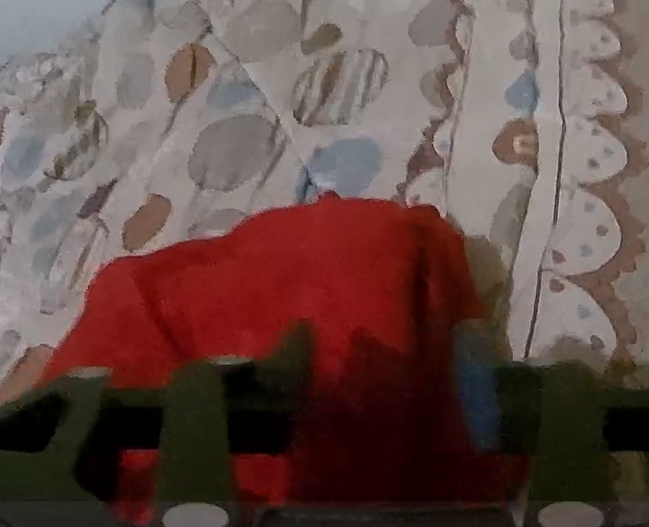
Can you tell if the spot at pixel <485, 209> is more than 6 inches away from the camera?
yes
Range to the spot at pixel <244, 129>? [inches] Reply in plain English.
18.4 inches from the camera.
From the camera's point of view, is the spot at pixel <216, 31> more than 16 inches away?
yes
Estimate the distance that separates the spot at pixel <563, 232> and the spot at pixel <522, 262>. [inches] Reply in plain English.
~0.8 inches
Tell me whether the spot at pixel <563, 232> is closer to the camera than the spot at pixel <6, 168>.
yes
